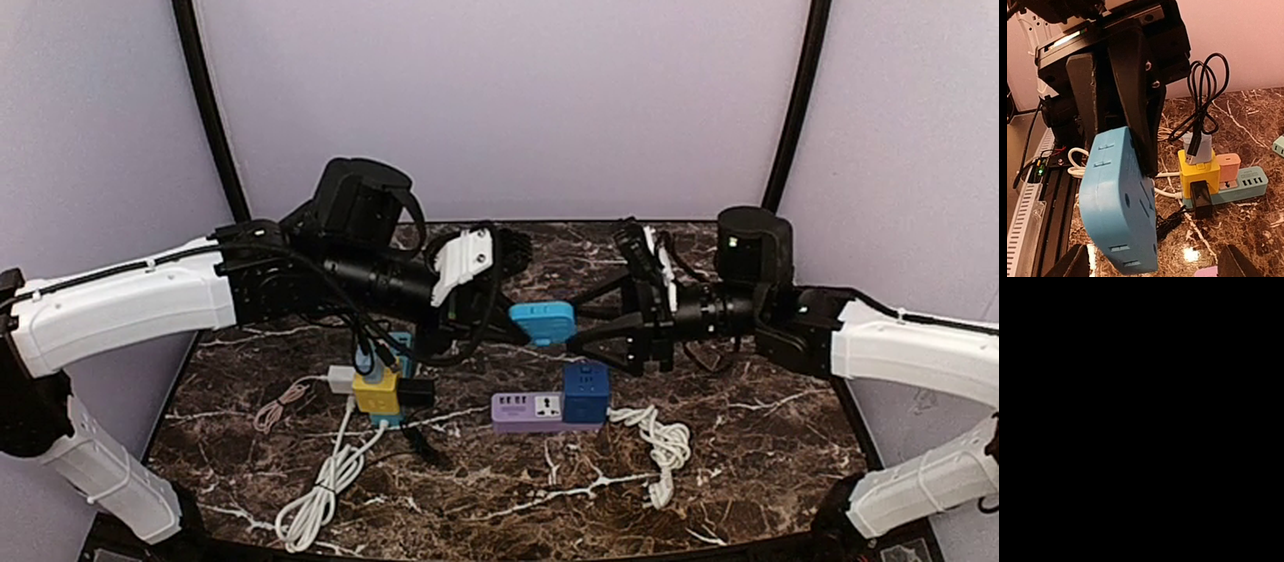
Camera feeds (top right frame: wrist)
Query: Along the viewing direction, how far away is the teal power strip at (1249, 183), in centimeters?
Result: 41.6 centimeters
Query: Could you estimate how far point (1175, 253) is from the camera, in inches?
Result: 14.2 inches
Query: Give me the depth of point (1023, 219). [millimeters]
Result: 433 millimeters
